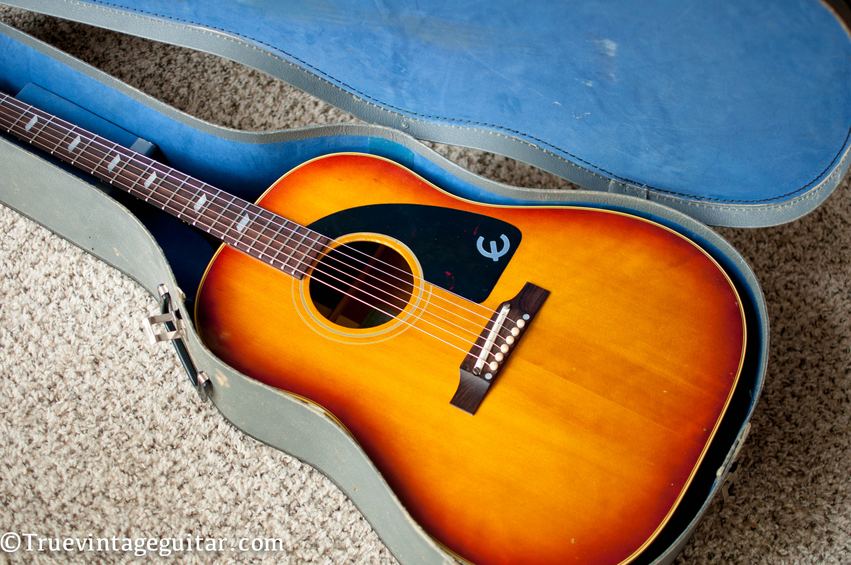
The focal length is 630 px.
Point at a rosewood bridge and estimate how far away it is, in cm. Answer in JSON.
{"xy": [487, 342], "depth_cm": 52.5}
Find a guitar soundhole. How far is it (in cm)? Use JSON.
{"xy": [361, 285], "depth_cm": 60.6}
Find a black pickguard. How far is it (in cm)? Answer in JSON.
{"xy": [435, 242], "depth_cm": 58.5}
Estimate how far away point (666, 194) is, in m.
0.591
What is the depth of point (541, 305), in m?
0.542
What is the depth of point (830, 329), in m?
0.673
